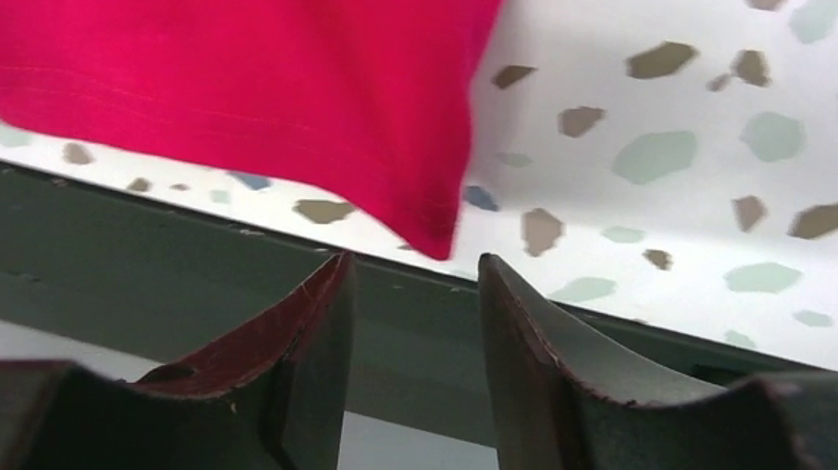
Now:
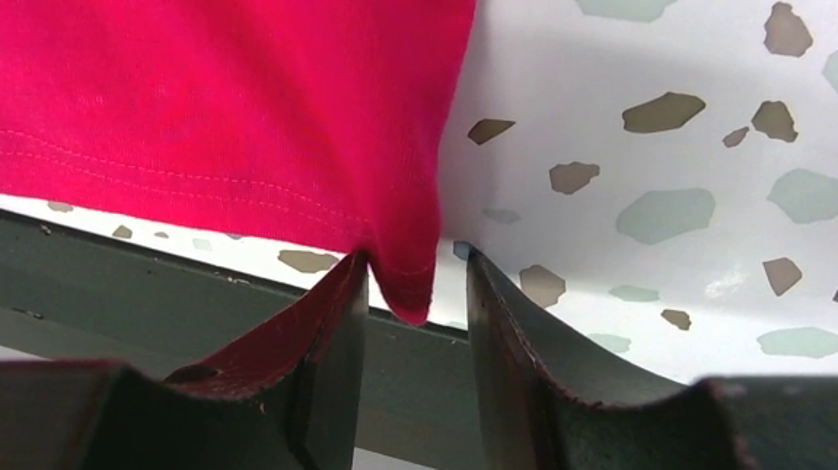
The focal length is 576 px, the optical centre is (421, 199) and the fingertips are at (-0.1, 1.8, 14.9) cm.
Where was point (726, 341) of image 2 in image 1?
[700, 280]
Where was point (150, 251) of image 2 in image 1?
[165, 204]
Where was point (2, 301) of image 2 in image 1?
out of view
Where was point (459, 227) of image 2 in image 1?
[476, 170]
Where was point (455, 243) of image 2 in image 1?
[468, 189]
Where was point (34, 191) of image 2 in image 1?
[73, 131]
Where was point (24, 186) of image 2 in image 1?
[63, 127]
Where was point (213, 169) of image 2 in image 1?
[254, 109]
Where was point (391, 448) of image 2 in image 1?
[381, 410]
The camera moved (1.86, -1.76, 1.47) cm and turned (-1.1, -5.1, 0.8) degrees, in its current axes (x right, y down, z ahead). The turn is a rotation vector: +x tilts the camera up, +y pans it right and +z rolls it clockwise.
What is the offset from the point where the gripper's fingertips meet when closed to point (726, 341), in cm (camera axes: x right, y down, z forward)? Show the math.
Same point in image 1: (700, 280)
Lens distortion: small
Without the rotation = (700, 280) rotated by (1.1, 5.1, -0.8) degrees = (767, 268)
Shift in y = 268 - 341 = -73 px
Pixels from centre = 268 - 199 = 69 px
Depth = (focal length * move down - pixels from centre * move ahead) / shift = (576 * (-1.76) - 69 * 1.47) / (-73) = (-1013.76 - 101.43) / (-73) = -1115.19 / (-73) = 15.3 cm
Right of the camera: about 8.3 cm
Down from the camera: about 3.8 cm
From the fingertips = (right, down, depth) - fingertips = (8.3, 3.8, 15.3) - (-0.1, 1.8, 14.9) = (8.4, 2.0, 0.4) cm
Between the fingers? no
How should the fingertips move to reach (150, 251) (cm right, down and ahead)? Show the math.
Same point in image 1: (165, 204)
Lens distortion: small
Without the rotation = (165, 204) rotated by (1.1, 5.1, -0.8) degrees = (224, 196)
Shift in x = 224 - 150 = 74 px
Pixels from centre = 224 - 421 = -197 px
Depth = (focal length * move right - pixels from centre * move ahead) / shift = (576 * 1.86 - (-197) * 1.47) / 74 = (1071.36 - (-289.59)) / 74 = 1360.95 / 74 = 18.4 cm
Right of the camera = (x - centre x) * depth / focal length = (150 - 421) * 18.4 / 576 = -8.7 cm
Down from the camera = (y - centre y) * depth / focal length = (251 - 199) * 18.4 / 576 = 1.7 cm
From the fingertips = (right, down, depth) - fingertips = (-8.7, 1.7, 18.4) - (-0.1, 1.8, 14.9) = (-8.6, -0.1, 3.5) cm
Between the fingers? no
